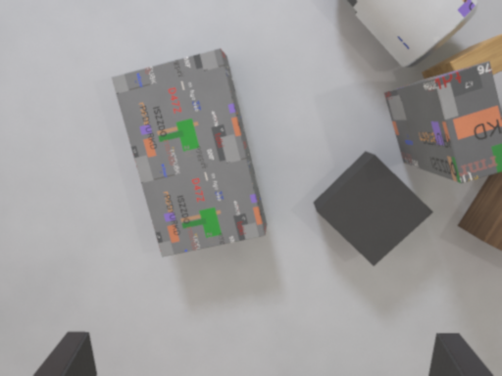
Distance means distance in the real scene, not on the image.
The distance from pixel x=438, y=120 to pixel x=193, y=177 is 21 centimeters.
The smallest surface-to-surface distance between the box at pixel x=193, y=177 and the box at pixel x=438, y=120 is 14 centimeters.
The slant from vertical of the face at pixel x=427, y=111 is 0 deg.
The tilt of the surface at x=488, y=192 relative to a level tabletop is 90 deg.
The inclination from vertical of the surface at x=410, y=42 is 40 deg.
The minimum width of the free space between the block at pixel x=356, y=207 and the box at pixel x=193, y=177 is 5 centimeters.
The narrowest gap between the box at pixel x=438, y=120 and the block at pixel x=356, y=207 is 2 centimeters.
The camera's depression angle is 79 deg.
